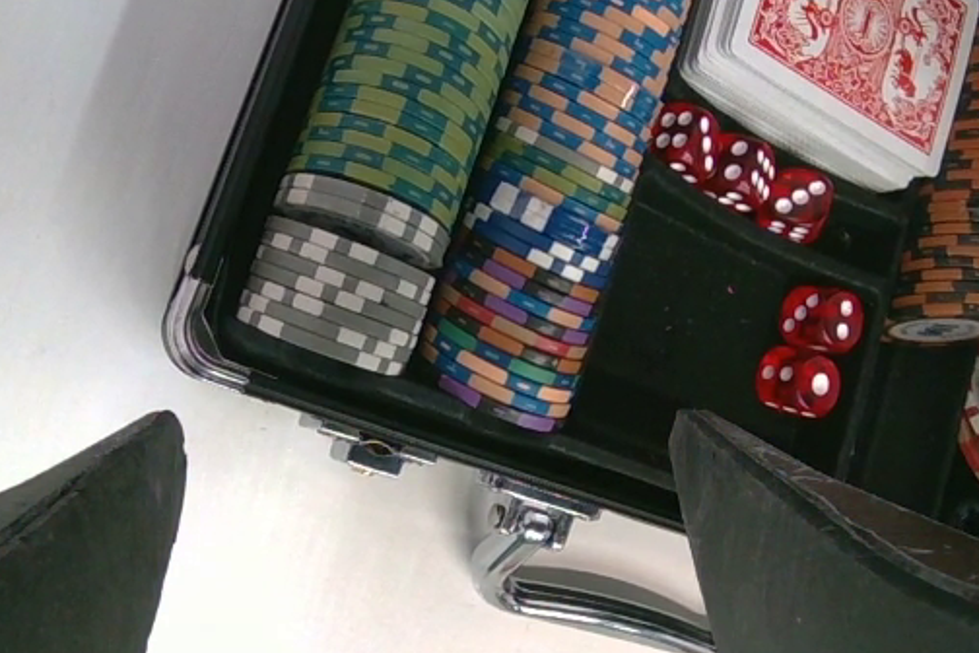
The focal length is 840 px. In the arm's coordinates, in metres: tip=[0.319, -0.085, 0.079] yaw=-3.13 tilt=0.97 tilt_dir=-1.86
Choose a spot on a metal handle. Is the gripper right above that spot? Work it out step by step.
Metal handle: at (573, 599)
Where the gripper would land: (366, 417)
Gap right in the image ~ 0.071 m
Gap up in the image ~ -0.057 m
Image right, in the arm's axes = (cos(yaw), sin(yaw)) = (cos(-3.13), sin(-3.13)) = (-1.000, -0.012)
Image up, in the arm's axes = (-sin(yaw), cos(yaw)) = (0.012, -1.000)
Move = gap right * image right + gap up * image up = 0.071 * (-1.000, -0.012) + (-0.057) * (0.012, -1.000) = (-0.072, 0.056) m
New position = tip + move = (0.319, -0.085) + (-0.072, 0.056) = (0.247, -0.029) m
Distance to move = sqrt((-0.072)**2 + 0.056**2) = 0.091 m
Lined up (within 0.02 m)? 0.091 >= 0.02, so no
